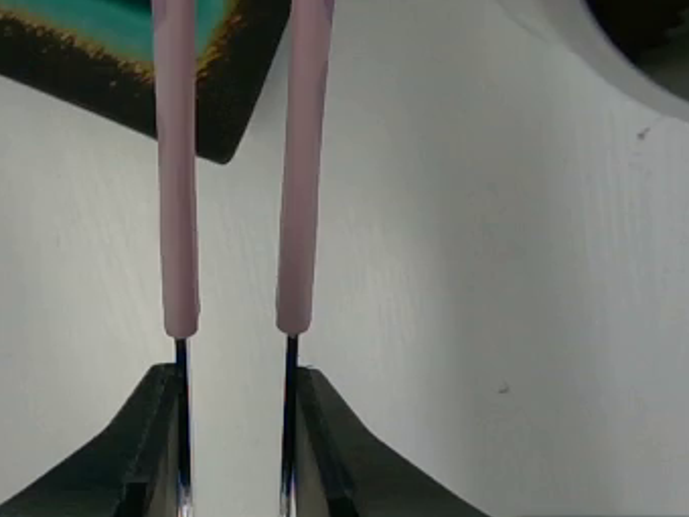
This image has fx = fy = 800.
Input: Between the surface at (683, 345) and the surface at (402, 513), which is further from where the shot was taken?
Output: The surface at (683, 345).
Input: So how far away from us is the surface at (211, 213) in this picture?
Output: 13.4 in.
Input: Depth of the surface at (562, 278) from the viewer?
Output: 13.5 in.
